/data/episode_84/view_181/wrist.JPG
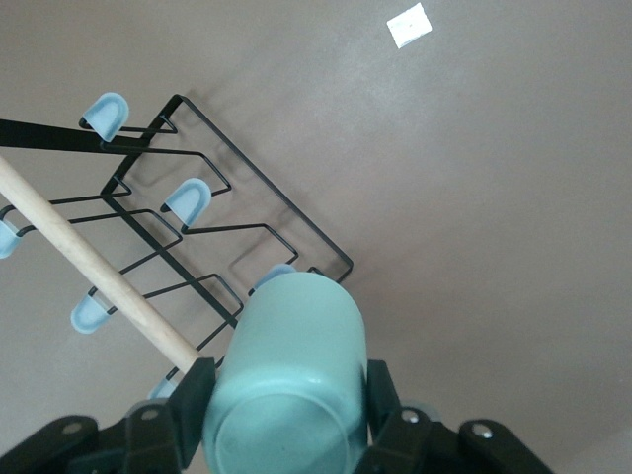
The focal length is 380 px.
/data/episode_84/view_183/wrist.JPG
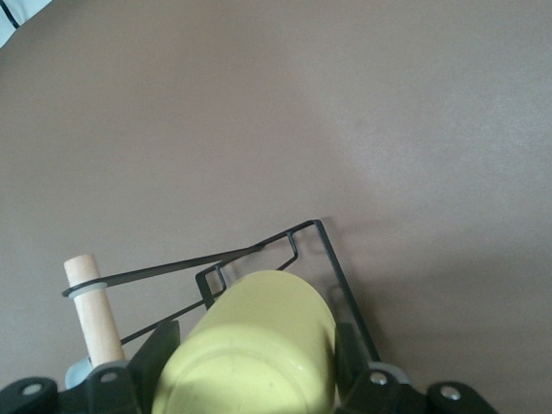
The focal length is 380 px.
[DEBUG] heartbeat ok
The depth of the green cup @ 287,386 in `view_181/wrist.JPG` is 115 mm.
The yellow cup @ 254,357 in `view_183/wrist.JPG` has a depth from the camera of 117 mm.
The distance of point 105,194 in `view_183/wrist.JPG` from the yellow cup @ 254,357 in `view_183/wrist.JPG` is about 358 mm.
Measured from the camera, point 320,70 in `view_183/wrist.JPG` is 307 mm away.
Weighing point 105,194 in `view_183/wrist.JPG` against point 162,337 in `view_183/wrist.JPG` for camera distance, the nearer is point 162,337 in `view_183/wrist.JPG`.
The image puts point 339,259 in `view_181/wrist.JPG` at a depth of 360 mm.
